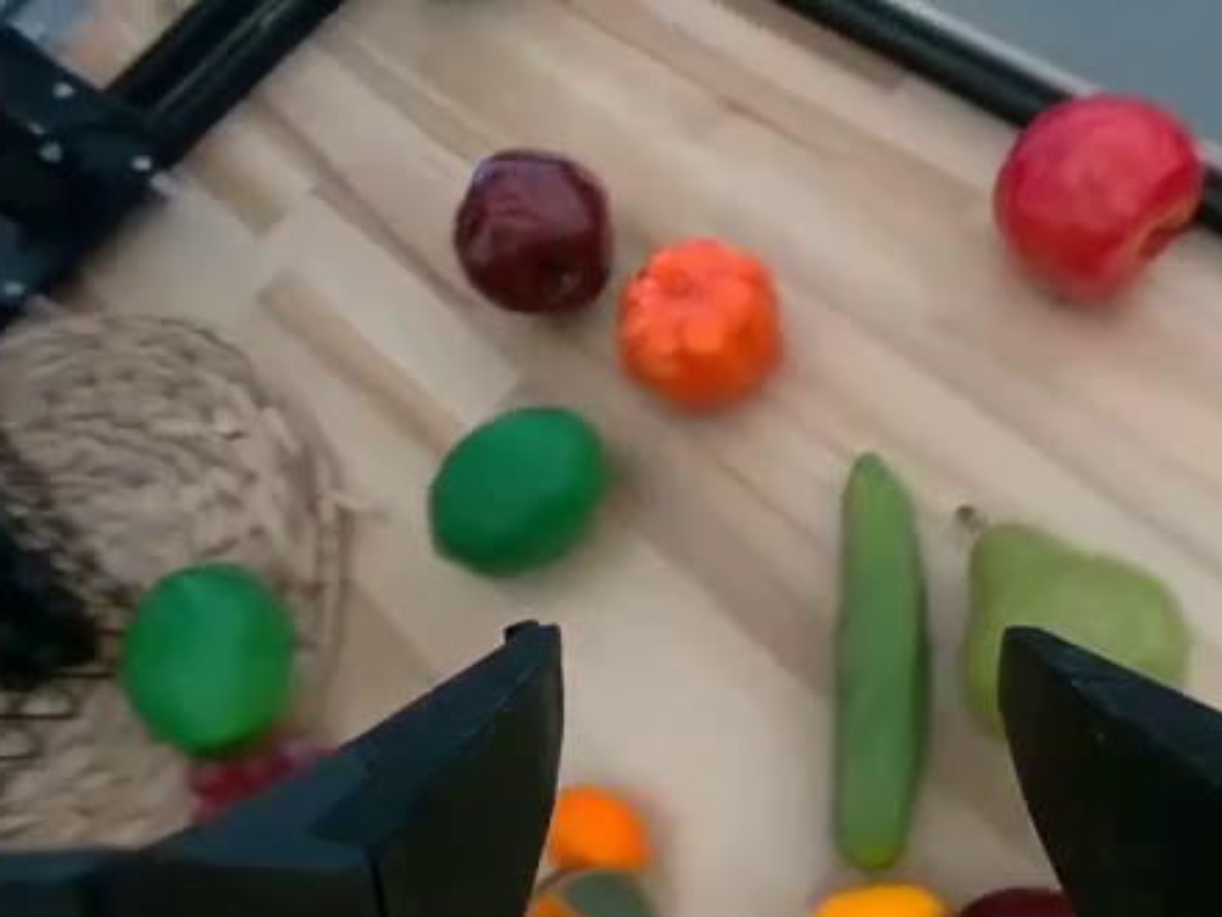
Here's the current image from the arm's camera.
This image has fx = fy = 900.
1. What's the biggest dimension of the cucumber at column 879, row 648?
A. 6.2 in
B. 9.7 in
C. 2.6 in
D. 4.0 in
A
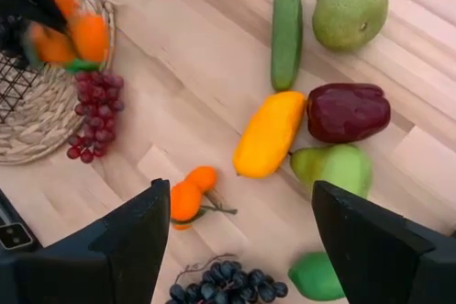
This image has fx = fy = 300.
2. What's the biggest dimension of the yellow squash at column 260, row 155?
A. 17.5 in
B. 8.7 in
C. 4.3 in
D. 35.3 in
C
